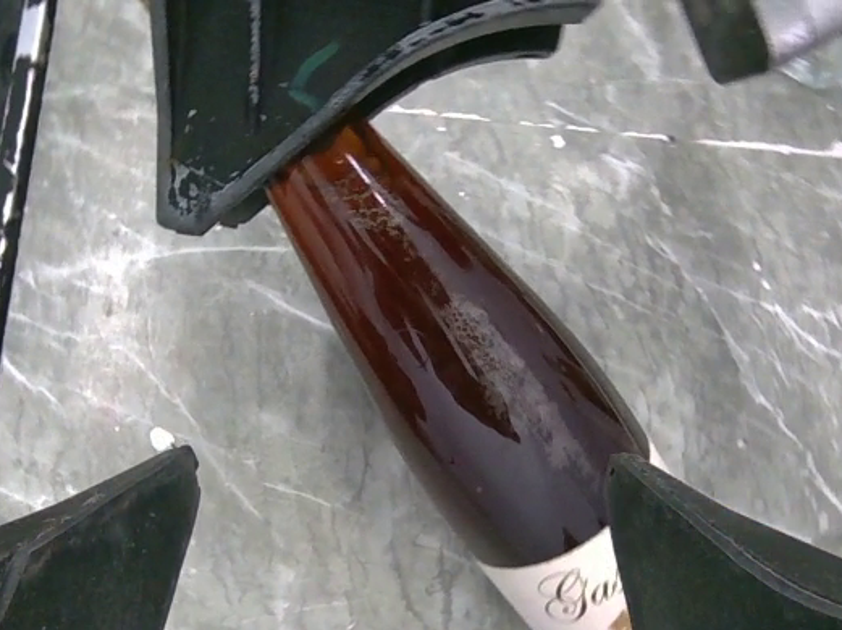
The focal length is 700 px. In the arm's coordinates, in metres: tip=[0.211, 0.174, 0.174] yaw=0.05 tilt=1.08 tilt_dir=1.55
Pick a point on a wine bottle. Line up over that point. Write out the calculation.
Wine bottle: pixel (508, 415)
Going straight down, the gripper lands at: (363, 503)
Gap right in the image ≈ 0.037 m
Gap up in the image ≈ 0.020 m
Image right, in the arm's axes = (cos(yaw), sin(yaw)) = (cos(0.05), sin(0.05)) = (0.999, 0.050)
Image up, in the arm's axes = (-sin(yaw), cos(yaw)) = (-0.050, 0.999)
Move = gap right × image right + gap up × image up = 0.037 × (0.999, 0.050) + 0.020 × (-0.050, 0.999) = (0.036, 0.022) m
Target = tip + move = (0.211, 0.174) + (0.036, 0.022) = (0.247, 0.196) m
Distance to move = √(0.036² + 0.022²) = 0.042 m
Already lined up (within 0.02 m)? 0.042 ≥ 0.02, so no
